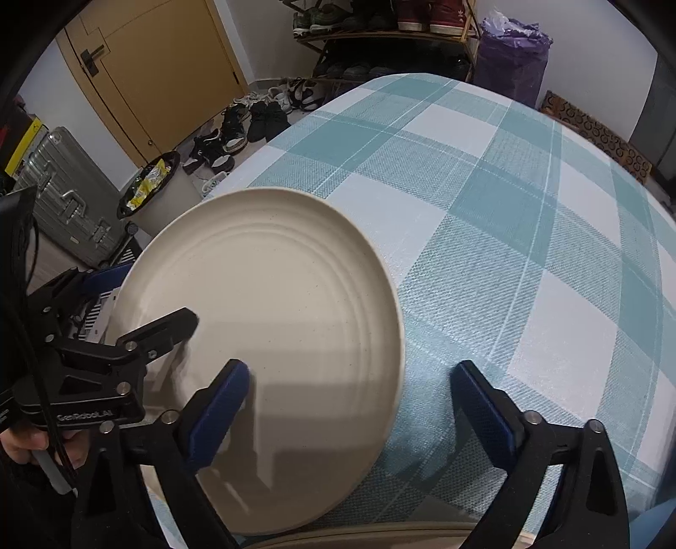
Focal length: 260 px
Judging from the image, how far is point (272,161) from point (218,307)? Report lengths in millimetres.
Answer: distance from point (272,161) to point (218,307) is roughly 139 millimetres
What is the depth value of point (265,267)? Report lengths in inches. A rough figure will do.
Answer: Measured from the camera, point (265,267) is 6 inches away.
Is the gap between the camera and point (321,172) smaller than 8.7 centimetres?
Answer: nope
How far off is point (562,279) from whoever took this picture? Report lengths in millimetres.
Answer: Along the camera's viewing axis, point (562,279) is 125 millimetres out.
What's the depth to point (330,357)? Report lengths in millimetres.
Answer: The camera sees point (330,357) at a depth of 123 millimetres.
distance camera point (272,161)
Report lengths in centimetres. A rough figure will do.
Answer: Point (272,161) appears at a camera distance of 20 centimetres.
